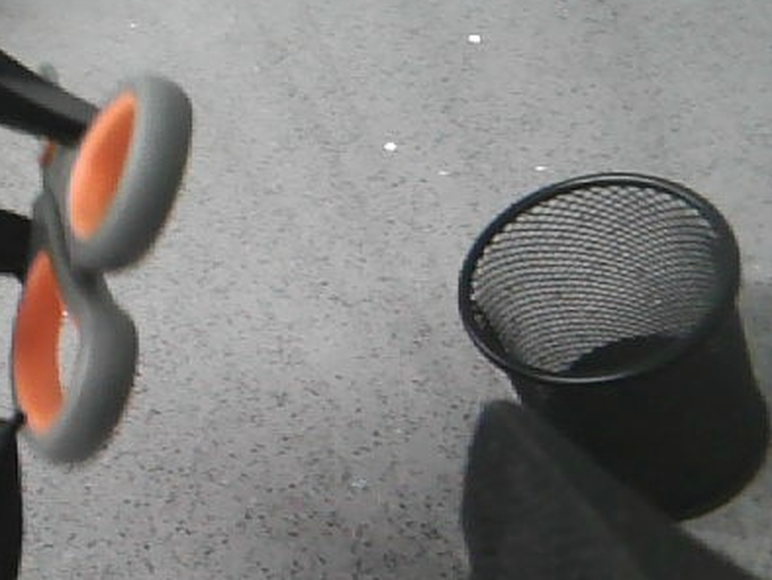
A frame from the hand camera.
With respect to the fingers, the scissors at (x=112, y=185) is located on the left.
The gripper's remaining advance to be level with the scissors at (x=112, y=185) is 76 mm.
